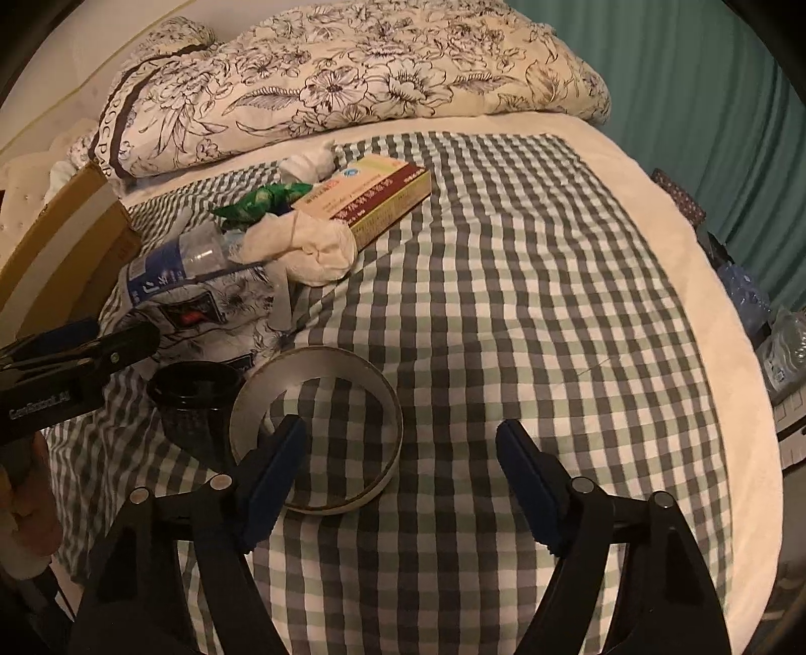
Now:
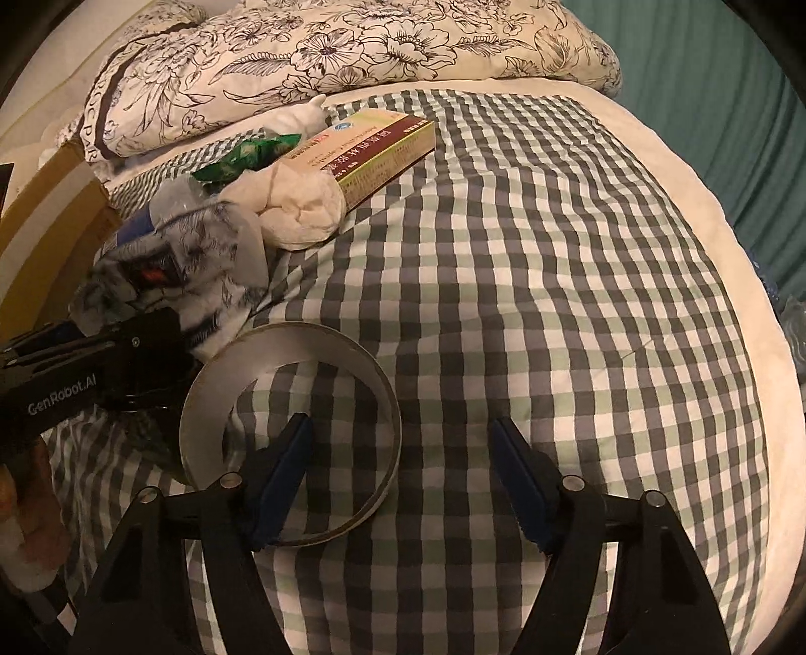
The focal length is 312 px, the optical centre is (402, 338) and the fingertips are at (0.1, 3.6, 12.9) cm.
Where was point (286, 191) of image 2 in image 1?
[306, 236]
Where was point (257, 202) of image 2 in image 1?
[280, 244]
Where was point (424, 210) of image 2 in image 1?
[420, 255]
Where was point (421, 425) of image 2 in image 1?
[416, 426]
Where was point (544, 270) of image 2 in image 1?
[517, 304]
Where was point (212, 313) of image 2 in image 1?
[248, 351]
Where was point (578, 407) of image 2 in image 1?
[540, 412]
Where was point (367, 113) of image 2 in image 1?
[371, 159]
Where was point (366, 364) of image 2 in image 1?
[376, 379]
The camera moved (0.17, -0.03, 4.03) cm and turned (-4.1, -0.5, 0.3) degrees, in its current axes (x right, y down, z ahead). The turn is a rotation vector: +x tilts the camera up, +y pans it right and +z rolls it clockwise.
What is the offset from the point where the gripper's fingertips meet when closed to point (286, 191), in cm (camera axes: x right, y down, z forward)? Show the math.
In image 1: (306, 236)
Lens distortion: too large to triangulate
Estimated depth ≈ 15.3 cm
Right of the camera ≈ -6.5 cm
Down from the camera ≈ -8.3 cm
From the fingertips = (right, down, depth) - fingertips = (-6.5, -8.3, 15.3) - (0.1, 3.6, 12.9) = (-6.6, -11.9, 2.4) cm
Between the fingers? no
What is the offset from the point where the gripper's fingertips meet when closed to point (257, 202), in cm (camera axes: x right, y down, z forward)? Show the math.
In image 1: (280, 244)
Lens distortion: too large to triangulate
Estimated depth ≈ 15.5 cm
Right of the camera ≈ -8.5 cm
Down from the camera ≈ -7.9 cm
From the fingertips = (right, down, depth) - fingertips = (-8.5, -7.9, 15.5) - (0.1, 3.6, 12.9) = (-8.6, -11.5, 2.6) cm
Between the fingers? no
